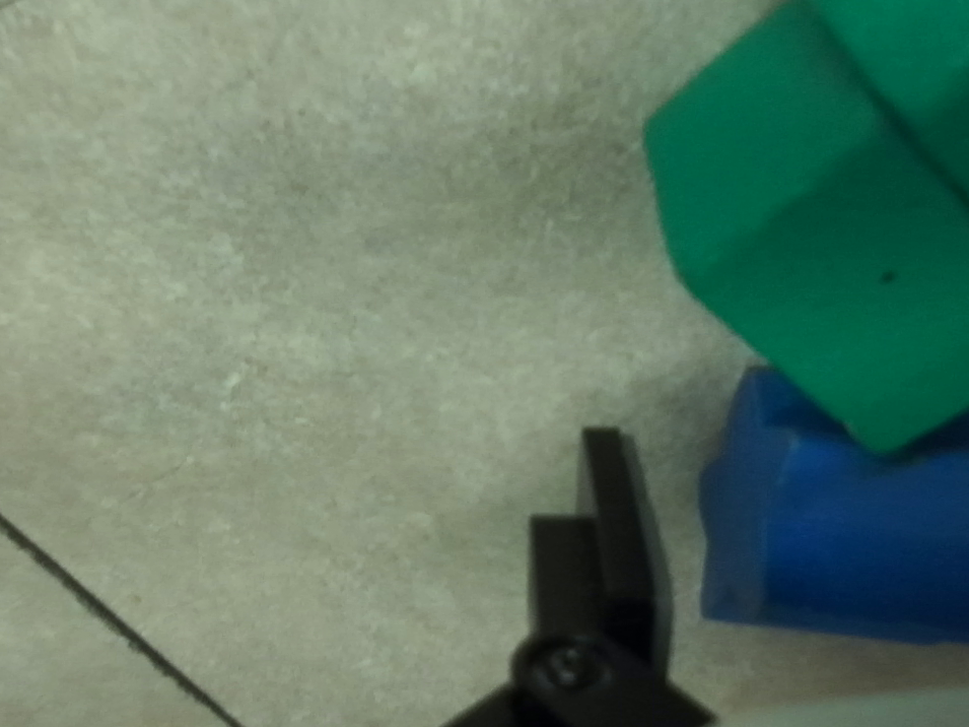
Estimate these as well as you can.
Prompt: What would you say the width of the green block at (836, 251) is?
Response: 2.6cm

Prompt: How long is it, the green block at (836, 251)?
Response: 5.1cm

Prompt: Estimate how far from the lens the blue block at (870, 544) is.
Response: 15.5cm

